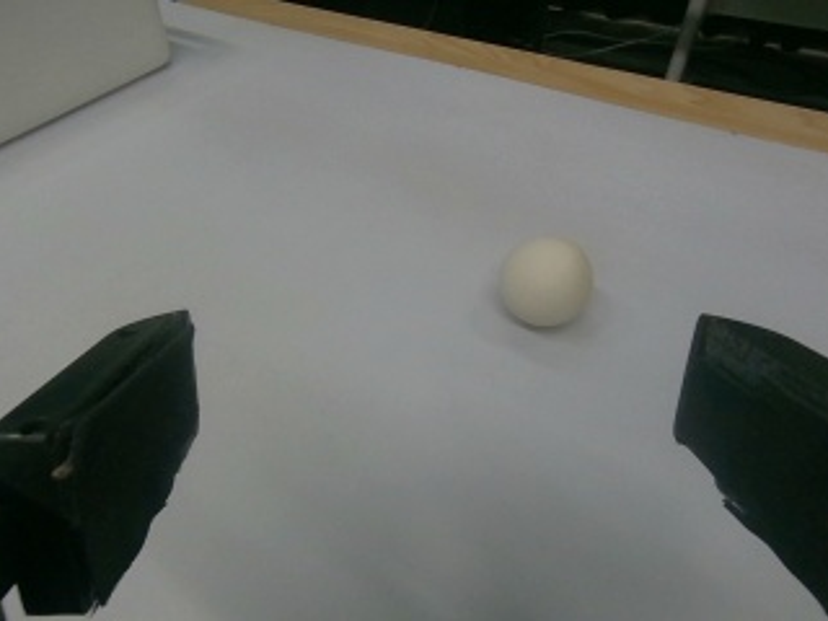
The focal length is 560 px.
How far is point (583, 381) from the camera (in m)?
0.241
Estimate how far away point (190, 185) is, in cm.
35.5
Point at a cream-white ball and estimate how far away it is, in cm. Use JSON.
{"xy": [547, 270], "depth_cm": 23.7}
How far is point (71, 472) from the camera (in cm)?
6.0
